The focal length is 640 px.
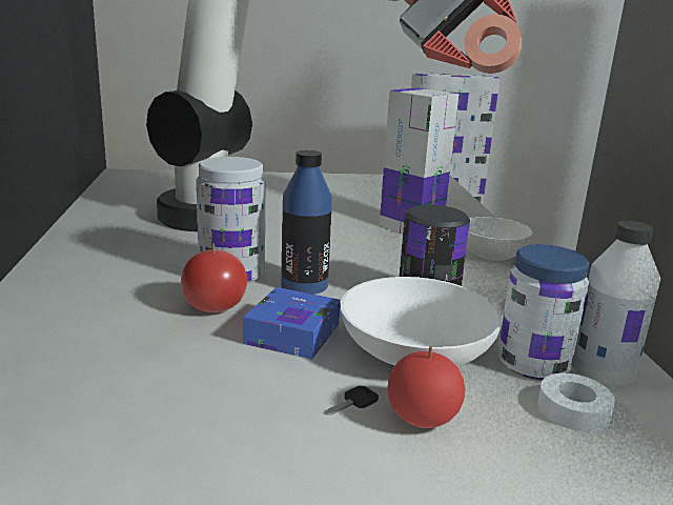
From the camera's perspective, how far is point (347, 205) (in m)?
1.119

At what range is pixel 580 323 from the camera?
0.625 meters

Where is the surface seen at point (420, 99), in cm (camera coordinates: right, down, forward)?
(11.9, -21.7, 91.0)

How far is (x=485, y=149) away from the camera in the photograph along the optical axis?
2261 millimetres

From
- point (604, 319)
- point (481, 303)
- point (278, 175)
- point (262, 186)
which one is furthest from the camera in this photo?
point (278, 175)

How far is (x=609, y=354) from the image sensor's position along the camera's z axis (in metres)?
0.602

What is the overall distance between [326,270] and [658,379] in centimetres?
37.3

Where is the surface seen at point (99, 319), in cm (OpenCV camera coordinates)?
(-25.4, 7.1, 68.5)

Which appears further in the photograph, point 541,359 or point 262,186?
point 262,186

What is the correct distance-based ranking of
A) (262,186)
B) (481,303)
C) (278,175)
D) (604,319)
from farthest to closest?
1. (278,175)
2. (262,186)
3. (481,303)
4. (604,319)

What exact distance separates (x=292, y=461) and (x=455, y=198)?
798 mm

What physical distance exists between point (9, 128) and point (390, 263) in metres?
0.511

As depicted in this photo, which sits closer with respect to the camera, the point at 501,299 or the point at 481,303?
the point at 481,303

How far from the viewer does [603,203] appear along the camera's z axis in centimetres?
135.4

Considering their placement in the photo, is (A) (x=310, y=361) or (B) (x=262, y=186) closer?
(A) (x=310, y=361)

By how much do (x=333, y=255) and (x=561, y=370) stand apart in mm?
376

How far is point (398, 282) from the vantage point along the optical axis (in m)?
0.711

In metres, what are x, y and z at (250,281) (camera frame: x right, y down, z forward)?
(-0.105, 0.036, 0.786)

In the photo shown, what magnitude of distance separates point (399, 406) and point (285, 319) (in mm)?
168

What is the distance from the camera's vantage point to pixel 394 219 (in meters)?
0.994

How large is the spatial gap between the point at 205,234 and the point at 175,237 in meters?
0.187

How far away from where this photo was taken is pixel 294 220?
736mm

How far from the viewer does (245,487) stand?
0.459m
